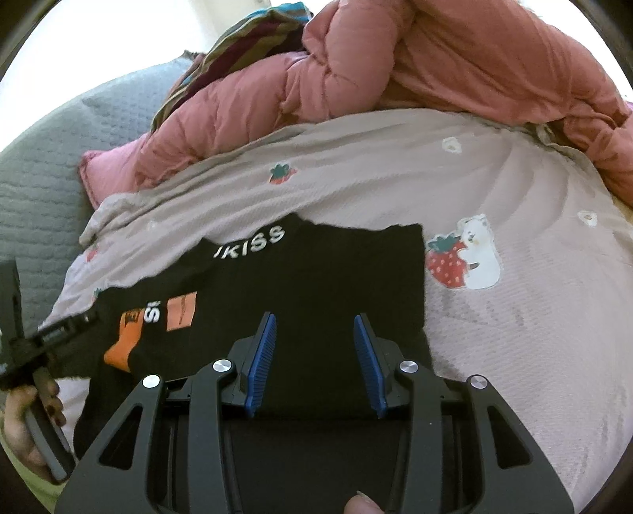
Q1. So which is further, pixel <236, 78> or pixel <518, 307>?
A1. pixel <236, 78>

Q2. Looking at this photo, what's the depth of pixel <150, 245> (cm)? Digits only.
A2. 36.1

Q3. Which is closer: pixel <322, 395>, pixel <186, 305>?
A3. pixel <322, 395>

